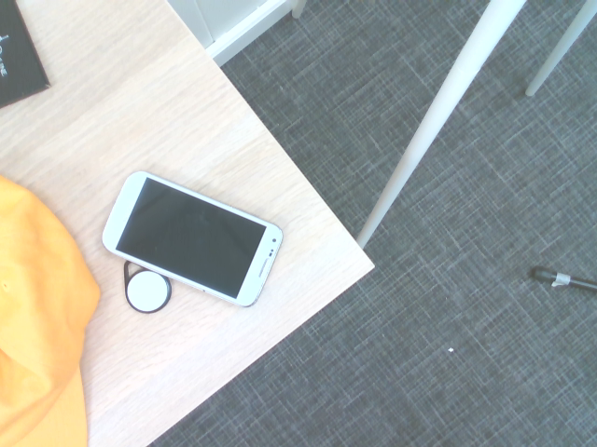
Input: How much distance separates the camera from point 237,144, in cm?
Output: 44.4
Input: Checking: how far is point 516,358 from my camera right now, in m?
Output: 1.145
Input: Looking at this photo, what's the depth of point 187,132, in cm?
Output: 44.4
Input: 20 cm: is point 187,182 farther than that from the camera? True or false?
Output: true
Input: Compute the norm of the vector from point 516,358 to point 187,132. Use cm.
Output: 94.1
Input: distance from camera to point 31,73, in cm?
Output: 44.6
